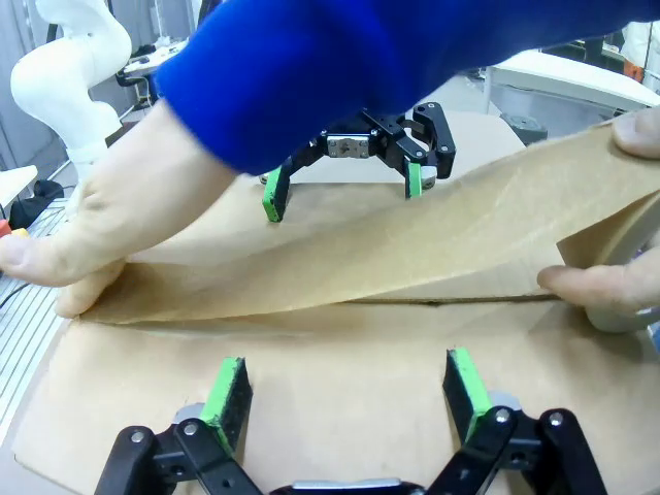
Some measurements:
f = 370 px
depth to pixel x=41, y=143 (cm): 272.3
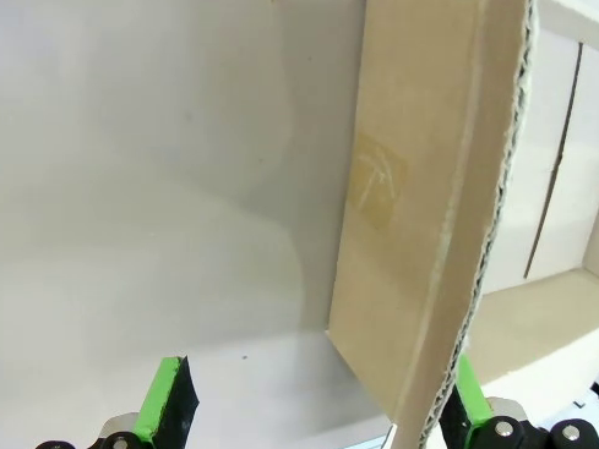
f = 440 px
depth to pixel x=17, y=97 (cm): 18.8
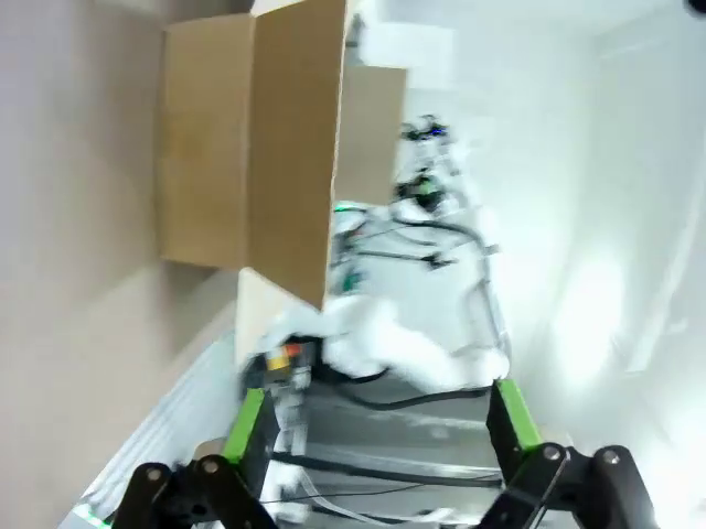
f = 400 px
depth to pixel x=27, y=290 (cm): 22.3
